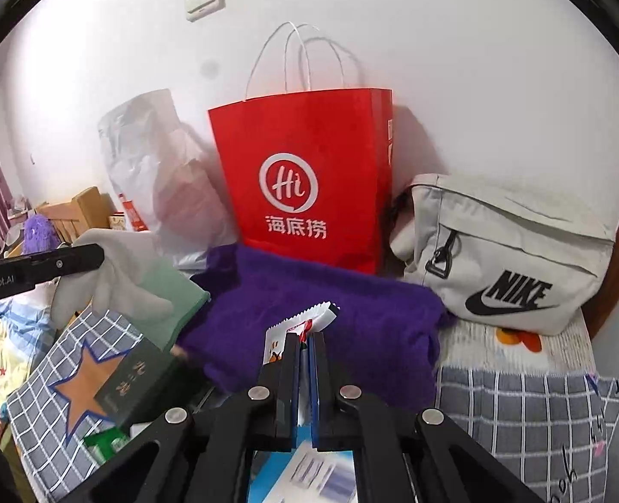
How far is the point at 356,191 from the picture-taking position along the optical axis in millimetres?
311

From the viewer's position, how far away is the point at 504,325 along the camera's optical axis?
28.0 centimetres

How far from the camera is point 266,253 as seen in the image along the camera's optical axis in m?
0.423

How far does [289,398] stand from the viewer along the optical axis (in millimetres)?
74

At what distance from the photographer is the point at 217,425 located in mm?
56

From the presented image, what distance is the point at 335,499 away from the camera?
0.126 metres

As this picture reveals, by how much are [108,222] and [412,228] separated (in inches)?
39.25

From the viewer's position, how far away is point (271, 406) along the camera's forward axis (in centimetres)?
7.1

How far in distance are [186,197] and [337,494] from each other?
0.430m

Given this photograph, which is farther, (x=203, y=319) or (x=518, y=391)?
(x=203, y=319)

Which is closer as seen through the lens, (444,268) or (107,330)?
(444,268)

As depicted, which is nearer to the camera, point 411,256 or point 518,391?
point 518,391

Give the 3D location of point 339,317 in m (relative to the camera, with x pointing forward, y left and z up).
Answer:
(0.342, -0.040, -0.087)

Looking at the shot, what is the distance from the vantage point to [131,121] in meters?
0.286

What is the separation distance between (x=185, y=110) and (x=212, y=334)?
45.0 cm

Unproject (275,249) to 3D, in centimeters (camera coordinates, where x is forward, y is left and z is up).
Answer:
(42.2, 5.4, 0.3)

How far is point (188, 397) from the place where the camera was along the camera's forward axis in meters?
0.250

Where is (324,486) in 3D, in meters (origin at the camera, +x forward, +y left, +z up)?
(0.136, -0.012, -0.170)

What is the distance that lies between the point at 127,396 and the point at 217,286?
0.228 metres

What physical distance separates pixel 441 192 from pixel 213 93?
43.4 centimetres

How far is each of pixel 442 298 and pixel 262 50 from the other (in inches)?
18.59
